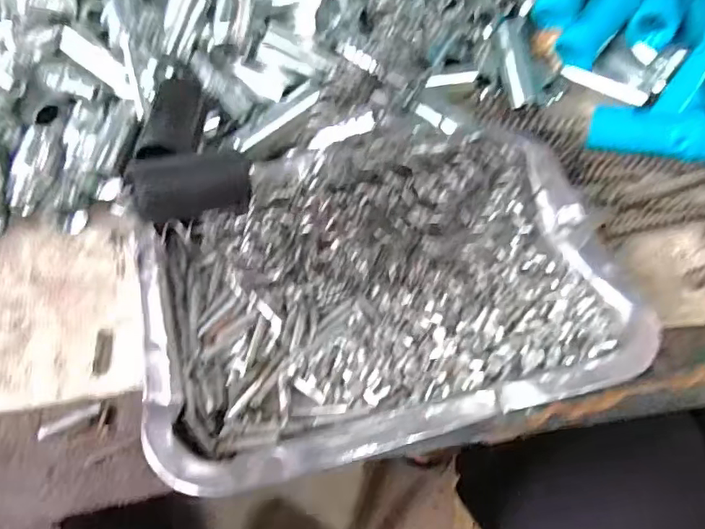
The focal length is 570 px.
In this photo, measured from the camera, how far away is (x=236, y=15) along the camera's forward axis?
36.4cm

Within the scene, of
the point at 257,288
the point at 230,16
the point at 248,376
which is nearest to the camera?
the point at 248,376

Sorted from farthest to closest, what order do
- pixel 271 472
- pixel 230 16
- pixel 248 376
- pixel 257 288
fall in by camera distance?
pixel 230 16 > pixel 257 288 > pixel 248 376 > pixel 271 472

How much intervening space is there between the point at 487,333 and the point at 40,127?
0.30m

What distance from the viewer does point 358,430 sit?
26.2 centimetres

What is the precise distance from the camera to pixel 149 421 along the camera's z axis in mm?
259

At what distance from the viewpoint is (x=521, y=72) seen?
0.41 m

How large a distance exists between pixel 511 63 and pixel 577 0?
0.06 meters

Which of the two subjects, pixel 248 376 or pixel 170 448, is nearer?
pixel 170 448

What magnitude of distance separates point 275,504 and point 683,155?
0.67 m

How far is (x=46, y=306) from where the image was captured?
1.054 ft

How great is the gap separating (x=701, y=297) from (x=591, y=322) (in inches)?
3.17

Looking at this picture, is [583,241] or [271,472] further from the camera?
[583,241]

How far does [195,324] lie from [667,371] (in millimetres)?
258

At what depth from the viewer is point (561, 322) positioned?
30.7 cm

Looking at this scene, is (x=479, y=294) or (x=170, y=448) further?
(x=479, y=294)

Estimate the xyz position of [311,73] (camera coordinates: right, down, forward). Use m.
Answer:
(-0.027, -0.128, 0.381)

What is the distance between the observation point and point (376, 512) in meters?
0.80

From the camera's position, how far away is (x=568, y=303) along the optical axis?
0.31 metres

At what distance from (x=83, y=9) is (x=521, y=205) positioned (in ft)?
1.00

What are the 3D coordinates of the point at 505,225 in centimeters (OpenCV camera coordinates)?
(9.5, -2.4, 35.2)

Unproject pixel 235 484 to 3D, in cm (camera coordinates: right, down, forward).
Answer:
(-5.1, 9.5, 24.5)

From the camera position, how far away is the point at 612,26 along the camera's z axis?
15.50 inches
